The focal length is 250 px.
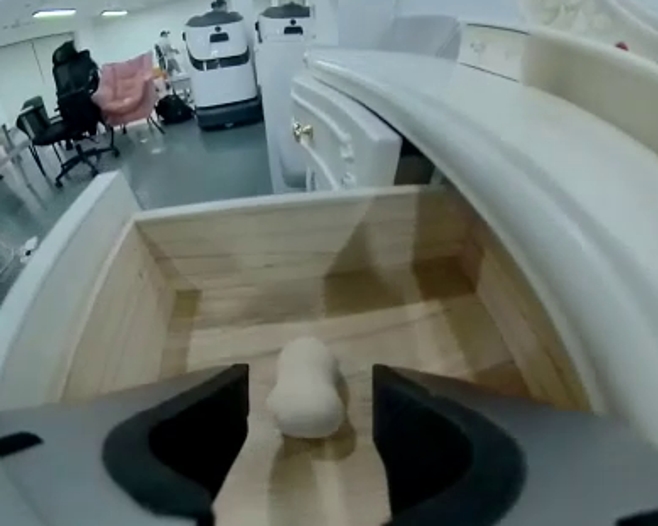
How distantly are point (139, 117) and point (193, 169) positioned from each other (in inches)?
50.65

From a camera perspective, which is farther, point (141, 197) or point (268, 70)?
point (141, 197)

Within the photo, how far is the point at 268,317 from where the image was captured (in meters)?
0.19

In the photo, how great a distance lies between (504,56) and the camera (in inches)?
11.75

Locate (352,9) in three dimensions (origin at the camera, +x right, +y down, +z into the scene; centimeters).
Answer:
(11.7, -102.4, 75.9)

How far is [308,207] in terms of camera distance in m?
0.16

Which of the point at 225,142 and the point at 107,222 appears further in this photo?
the point at 225,142

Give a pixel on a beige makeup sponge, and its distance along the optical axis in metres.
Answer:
[308,388], 0.120 metres

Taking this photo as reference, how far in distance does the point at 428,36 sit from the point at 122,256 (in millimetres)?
947

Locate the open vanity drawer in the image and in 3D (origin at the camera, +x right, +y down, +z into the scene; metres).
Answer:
(276, 246), at (-0.036, -0.012, 0.174)

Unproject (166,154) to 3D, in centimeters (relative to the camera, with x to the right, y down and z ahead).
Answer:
(-139.2, -92.2, 183.0)

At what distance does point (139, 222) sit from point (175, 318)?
8.3 centimetres

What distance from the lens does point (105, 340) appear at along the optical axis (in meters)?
0.10

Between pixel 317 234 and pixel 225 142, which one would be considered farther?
pixel 225 142

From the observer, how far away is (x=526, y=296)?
0.15m

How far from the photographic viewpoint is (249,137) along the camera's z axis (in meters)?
2.00

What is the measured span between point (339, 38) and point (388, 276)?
45.00 inches

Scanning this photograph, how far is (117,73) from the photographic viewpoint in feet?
5.47

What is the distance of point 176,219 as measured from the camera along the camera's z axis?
0.468ft
